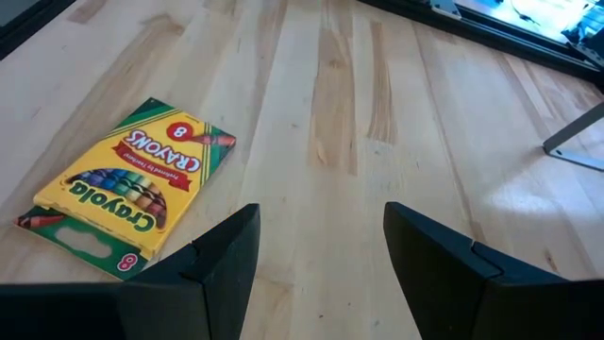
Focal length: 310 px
- The crayon box at 109,208 length, in millimeters?
- 109 mm.
